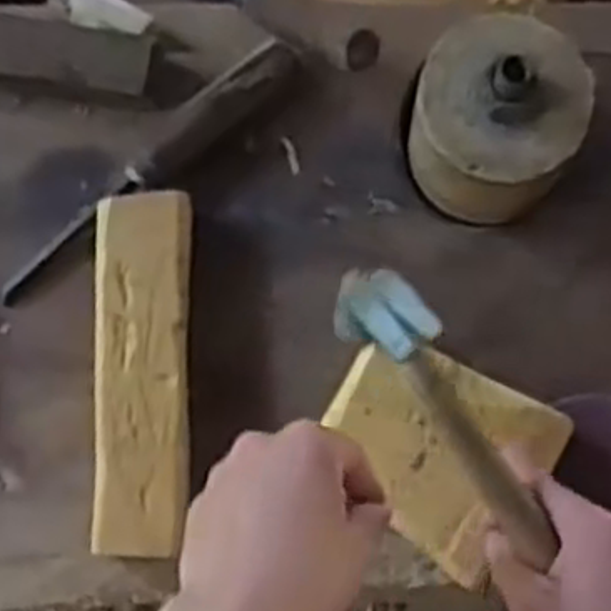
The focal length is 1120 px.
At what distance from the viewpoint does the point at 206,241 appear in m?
0.725

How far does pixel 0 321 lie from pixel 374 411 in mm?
245

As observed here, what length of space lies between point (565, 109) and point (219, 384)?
26.3 centimetres

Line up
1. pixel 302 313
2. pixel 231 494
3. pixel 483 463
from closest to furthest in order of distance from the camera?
pixel 231 494 < pixel 483 463 < pixel 302 313

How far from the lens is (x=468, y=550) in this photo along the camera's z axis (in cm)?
63.2

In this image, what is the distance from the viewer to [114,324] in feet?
2.215

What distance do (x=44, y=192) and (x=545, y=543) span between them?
1.261 feet

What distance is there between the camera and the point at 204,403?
70.3 centimetres

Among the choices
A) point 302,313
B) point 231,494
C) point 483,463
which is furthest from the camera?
point 302,313

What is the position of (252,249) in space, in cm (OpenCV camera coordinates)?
(-3.3, -3.4, 72.7)

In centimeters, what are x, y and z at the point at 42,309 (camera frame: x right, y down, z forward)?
(-16.5, 0.4, 71.9)

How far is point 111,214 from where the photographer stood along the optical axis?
27.11 inches

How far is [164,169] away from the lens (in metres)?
0.720

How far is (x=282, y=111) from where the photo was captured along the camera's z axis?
2.453ft

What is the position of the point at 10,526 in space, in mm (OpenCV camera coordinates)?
(-183, 138, 692)

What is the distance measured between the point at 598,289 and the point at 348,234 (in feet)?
0.529

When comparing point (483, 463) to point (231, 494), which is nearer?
point (231, 494)

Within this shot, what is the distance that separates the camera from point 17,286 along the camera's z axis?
2.358 ft

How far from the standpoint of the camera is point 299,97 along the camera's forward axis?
74.8 cm

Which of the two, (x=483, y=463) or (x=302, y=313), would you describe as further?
(x=302, y=313)

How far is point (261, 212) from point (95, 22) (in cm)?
16.2

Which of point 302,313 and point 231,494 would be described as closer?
point 231,494

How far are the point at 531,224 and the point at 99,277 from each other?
27.3cm
